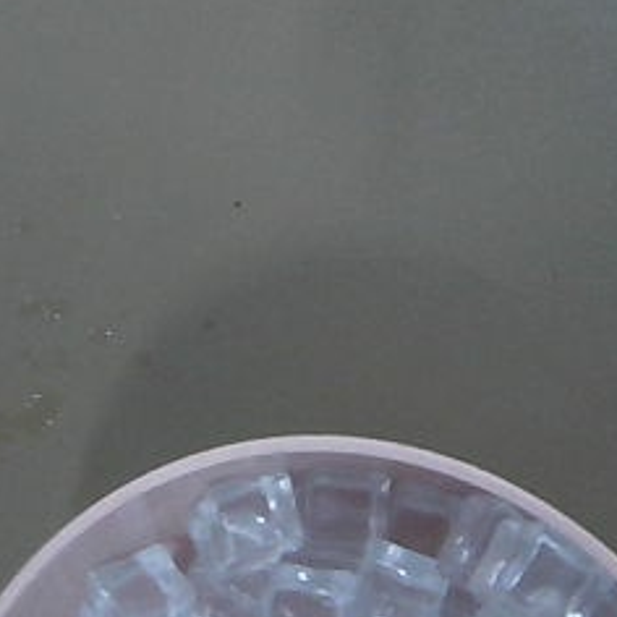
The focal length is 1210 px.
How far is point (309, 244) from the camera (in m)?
0.382
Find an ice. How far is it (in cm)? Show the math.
Pixel: (244, 524)
Edge pixels: (191, 538), (297, 511)
Span in pixels = √((297 - 191)² + (538 - 511)²) = 109 px
Physical span ≈ 2.8 cm
Depth = focal length · physical span / span in pixels = 1210 · 2.8 / 109 = 31.1 cm
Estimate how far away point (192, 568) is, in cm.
31.6
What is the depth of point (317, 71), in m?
0.390
